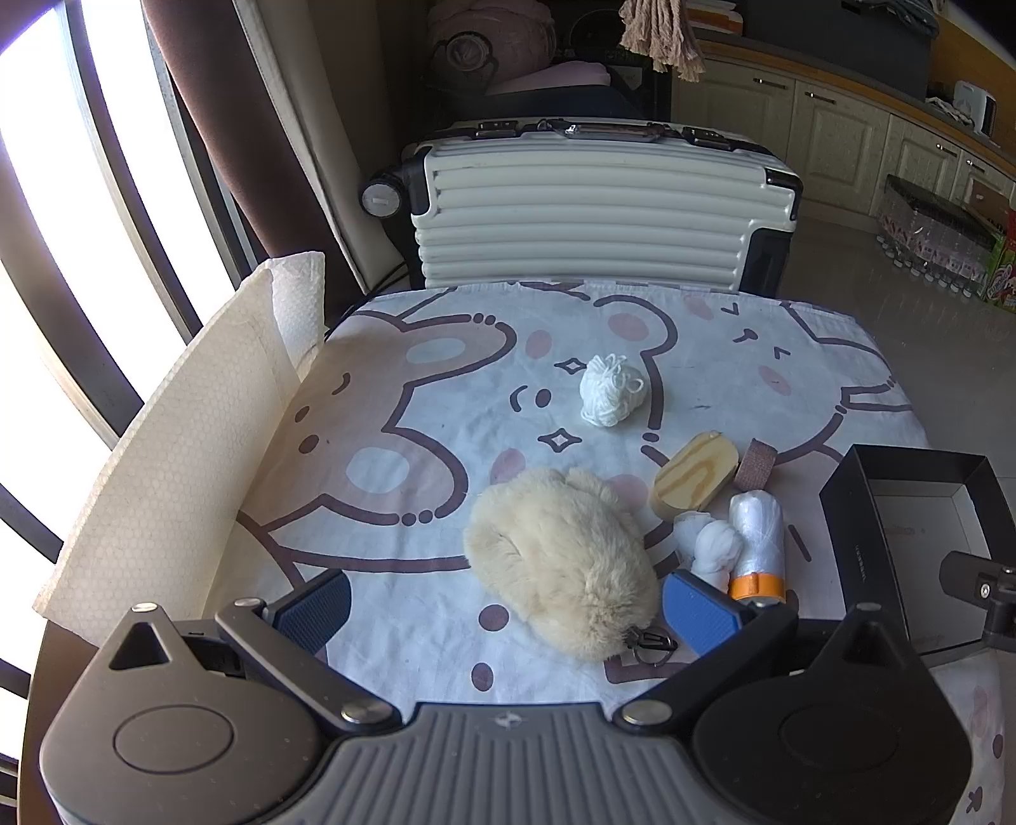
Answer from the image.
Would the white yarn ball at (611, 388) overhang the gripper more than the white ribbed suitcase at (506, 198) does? no
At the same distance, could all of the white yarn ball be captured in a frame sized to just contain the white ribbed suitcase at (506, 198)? yes
